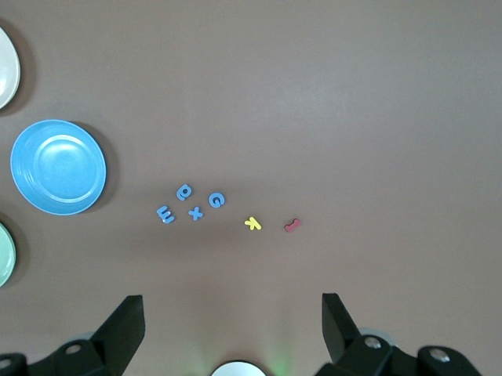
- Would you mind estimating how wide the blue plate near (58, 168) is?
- 19.2 cm
